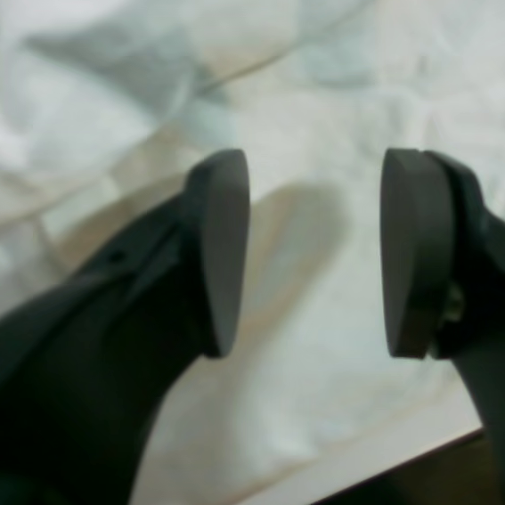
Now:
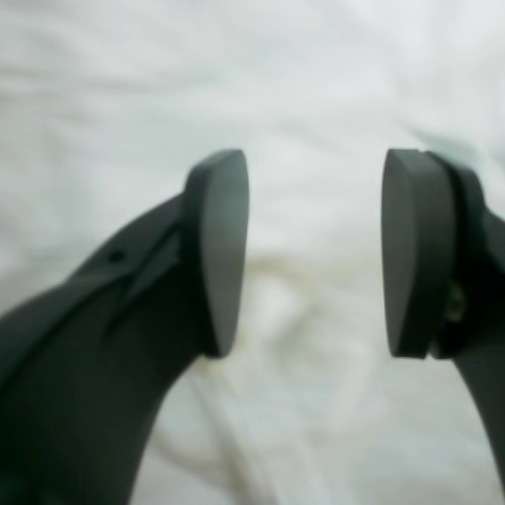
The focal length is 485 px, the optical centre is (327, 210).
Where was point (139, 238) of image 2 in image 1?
on the gripper
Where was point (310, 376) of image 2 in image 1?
hidden
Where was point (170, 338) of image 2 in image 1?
on the gripper
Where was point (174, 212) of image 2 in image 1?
on the gripper
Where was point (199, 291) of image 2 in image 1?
on the gripper
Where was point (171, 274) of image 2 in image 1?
on the gripper
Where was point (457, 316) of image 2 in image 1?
on the gripper
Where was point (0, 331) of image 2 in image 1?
on the gripper
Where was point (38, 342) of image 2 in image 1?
on the gripper
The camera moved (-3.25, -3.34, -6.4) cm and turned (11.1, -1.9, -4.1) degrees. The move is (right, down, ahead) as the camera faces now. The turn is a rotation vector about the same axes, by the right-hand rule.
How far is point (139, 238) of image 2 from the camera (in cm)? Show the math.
Match in image 1: it moves with the camera, so can't triangulate
Depth by eye ≈ 8.7 cm
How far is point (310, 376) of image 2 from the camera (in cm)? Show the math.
Match in image 1: hidden, so can't triangulate
Depth by eye ≈ 19.9 cm
